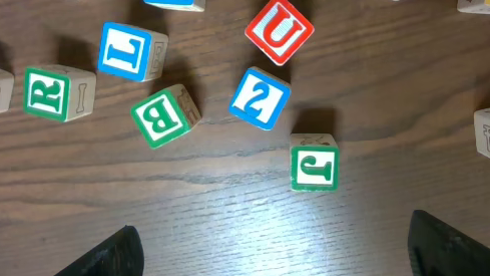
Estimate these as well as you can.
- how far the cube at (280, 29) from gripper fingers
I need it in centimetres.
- 13.1 centimetres
